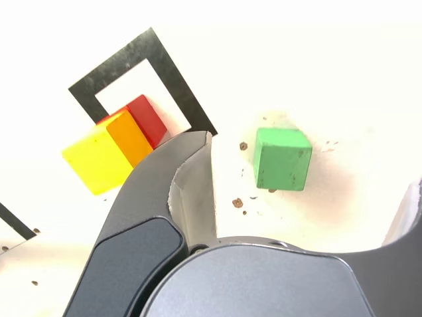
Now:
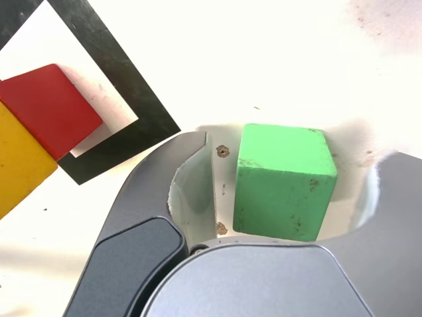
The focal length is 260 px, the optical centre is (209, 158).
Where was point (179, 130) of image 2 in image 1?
[216, 133]
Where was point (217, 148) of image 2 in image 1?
[240, 144]
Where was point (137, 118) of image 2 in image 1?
[190, 127]
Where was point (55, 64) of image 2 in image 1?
[143, 95]
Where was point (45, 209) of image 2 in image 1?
[105, 200]
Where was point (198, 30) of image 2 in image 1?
[234, 76]
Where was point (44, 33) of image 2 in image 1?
[140, 76]
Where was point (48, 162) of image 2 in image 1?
[150, 148]
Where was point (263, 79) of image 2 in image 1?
[268, 102]
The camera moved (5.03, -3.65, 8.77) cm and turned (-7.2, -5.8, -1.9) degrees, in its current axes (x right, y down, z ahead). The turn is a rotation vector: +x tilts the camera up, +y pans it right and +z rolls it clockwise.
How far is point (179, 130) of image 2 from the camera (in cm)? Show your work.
In image 1: (216, 133)
Lens distortion: small
With the camera's turn undone = (216, 133) rotated by (7.2, 5.8, 1.9) degrees = (244, 100)
Shift in x = 244 - 179 = 65 px
Pixels from centre = 244 - 209 = 35 px
Depth = (focal length * move right - pixels from centre * move ahead) / shift = (260 * 5.03 - 35 * 8.77) / 65 = (1307.8 - 306.95) / 65 = 1000.85 / 65 = 15.4 cm
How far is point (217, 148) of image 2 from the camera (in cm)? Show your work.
In image 1: (240, 144)
Lens distortion: small
With the camera's turn undone = (240, 144) rotated by (7.2, 5.8, 1.9) degrees = (269, 112)
Shift in x = 269 - 217 = 52 px
Pixels from centre = 269 - 209 = 60 px
Depth = (focal length * move right - pixels from centre * move ahead) / shift = (260 * 5.03 - 60 * 8.77) / 52 = (1307.8 - 526.2) / 52 = 781.6 / 52 = 15.0 cm
